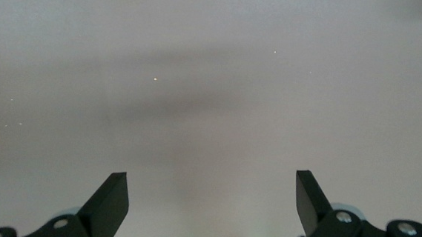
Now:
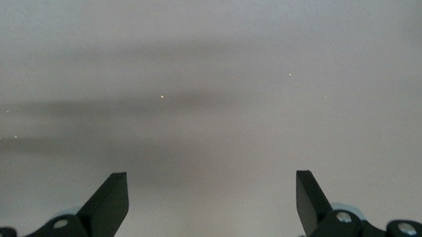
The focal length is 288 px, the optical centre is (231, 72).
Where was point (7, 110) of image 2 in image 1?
[12, 100]
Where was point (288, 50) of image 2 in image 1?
[272, 29]
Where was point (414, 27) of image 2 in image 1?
[390, 1]
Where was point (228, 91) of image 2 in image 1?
[218, 71]
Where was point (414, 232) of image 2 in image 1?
on the gripper
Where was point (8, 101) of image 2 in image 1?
[12, 91]
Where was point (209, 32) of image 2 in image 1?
[196, 15]
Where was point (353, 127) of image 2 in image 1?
[338, 99]
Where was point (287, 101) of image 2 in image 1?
[274, 78]
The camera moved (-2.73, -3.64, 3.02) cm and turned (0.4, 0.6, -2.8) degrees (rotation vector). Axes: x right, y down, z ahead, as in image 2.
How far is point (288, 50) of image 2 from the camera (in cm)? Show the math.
In image 1: (272, 29)
Lens distortion: small
Corrected for the turn = (272, 29) rotated by (-0.4, -0.6, 2.8) degrees = (271, 33)
Disparity in x = 271 - 288 = -17 px
Pixels from centre = 271 - 231 = 40 px
Depth = (focal length * move right - pixels from centre * move ahead) / disparity = (288 * (-2.73) - 40 * 3.02) / (-17) = (-786.24 - 120.8) / (-17) = -907.04 / (-17) = 53.4 cm
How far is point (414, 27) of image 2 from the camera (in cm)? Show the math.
In image 1: (390, 1)
Lens distortion: small
Corrected for the turn = (390, 1) rotated by (-0.4, -0.6, 2.8) degrees = (389, 11)
Disparity in x = 389 - 414 = -25 px
Pixels from centre = 389 - 231 = 158 px
Depth = (focal length * move right - pixels from centre * move ahead) / disparity = (288 * (-2.73) - 158 * 3.02) / (-25) = (-786.24 - 477.16) / (-25) = -1263.4 / (-25) = 50.5 cm
